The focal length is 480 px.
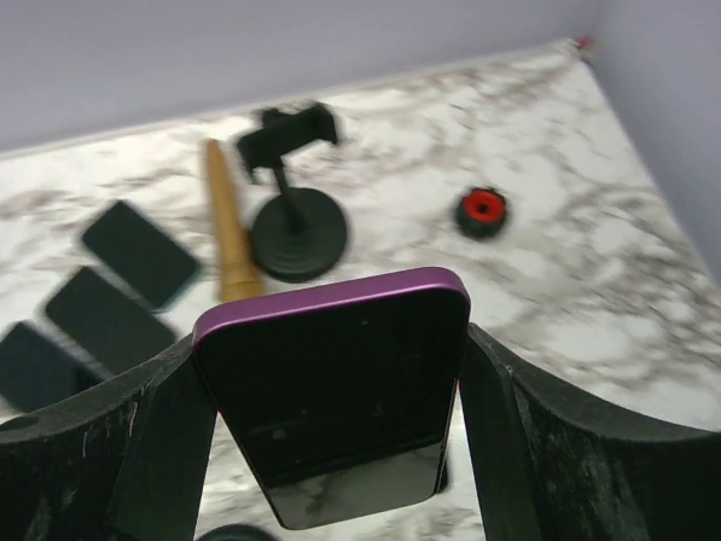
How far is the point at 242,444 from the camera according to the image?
0.143 meters

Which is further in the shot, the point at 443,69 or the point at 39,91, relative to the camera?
the point at 443,69

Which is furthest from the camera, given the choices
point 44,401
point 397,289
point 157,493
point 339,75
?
point 339,75

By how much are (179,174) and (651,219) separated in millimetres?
541

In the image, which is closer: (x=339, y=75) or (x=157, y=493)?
(x=157, y=493)

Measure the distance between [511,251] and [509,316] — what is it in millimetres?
74

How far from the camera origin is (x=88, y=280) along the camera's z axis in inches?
19.74

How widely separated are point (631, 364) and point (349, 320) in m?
0.427

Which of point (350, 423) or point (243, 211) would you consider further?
point (243, 211)

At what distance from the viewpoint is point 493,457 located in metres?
0.107

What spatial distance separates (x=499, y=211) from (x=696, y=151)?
0.754 ft

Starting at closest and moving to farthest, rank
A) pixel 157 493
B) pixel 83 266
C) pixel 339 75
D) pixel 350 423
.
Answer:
pixel 157 493 < pixel 350 423 < pixel 83 266 < pixel 339 75

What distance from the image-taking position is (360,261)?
19.97 inches

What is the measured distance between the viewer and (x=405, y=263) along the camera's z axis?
1.651 feet

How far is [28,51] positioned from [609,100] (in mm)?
694

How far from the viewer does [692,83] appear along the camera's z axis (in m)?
0.495

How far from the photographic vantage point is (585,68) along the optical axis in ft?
1.999

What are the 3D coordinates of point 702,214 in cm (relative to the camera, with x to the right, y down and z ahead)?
(37.2, -6.1, 51.1)

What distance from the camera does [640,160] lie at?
55.1cm

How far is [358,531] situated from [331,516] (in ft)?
0.828

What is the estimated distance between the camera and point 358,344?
12.4 cm

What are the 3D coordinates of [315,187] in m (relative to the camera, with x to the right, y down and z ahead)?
(-0.052, -0.096, 0.550)

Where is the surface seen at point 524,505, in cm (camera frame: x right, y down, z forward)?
(3.0, 4.3, 8.7)
